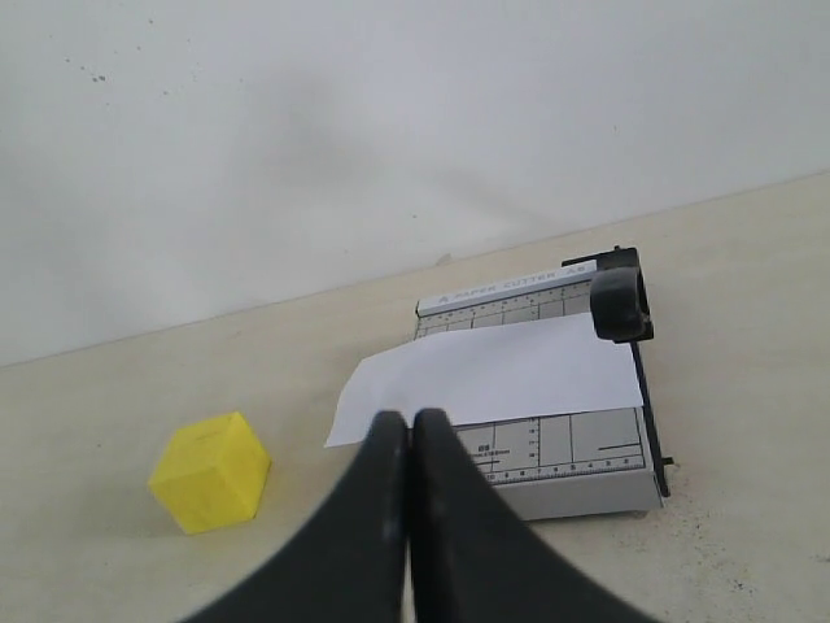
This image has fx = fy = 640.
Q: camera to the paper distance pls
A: 17.8 in
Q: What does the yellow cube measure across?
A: 3.7 in
